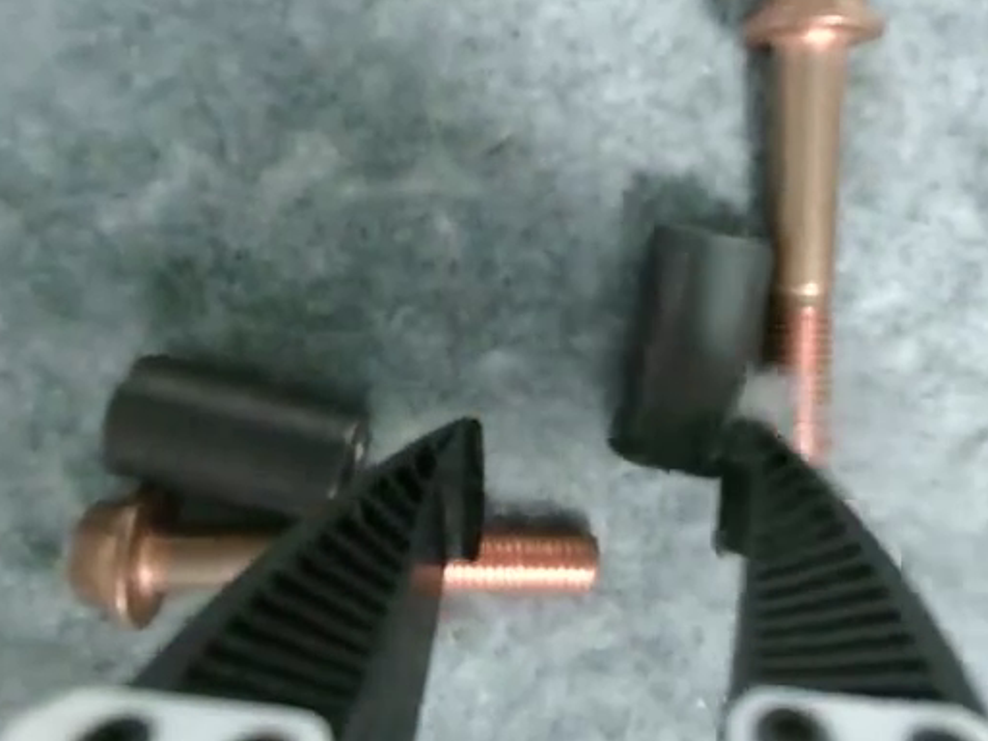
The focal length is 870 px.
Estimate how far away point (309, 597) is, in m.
0.090
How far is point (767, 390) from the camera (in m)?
0.132
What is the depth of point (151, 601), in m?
0.123
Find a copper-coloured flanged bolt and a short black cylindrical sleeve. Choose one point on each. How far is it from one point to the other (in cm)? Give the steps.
Copper-coloured flanged bolt: pixel (805, 149), depth ≈ 12.3 cm
Short black cylindrical sleeve: pixel (695, 344), depth ≈ 11.9 cm
Offset in the image plane ≈ 3.2 cm
Depth offset = 12.3 − 11.9 = 0.4 cm
Distance = √(offset in the image plane² + depth offset²) = √(3.2² + 0.4²) = 3.2 cm
